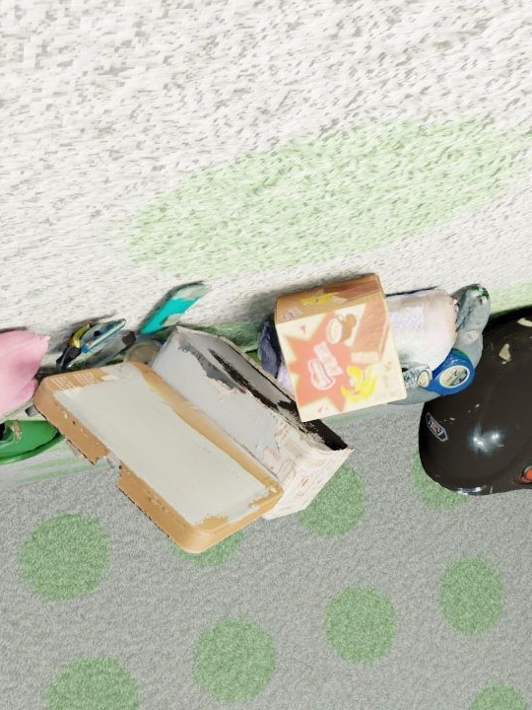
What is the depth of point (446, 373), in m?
1.002
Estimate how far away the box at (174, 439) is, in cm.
75.3
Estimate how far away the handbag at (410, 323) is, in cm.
93.4
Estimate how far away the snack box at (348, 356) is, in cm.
78.2
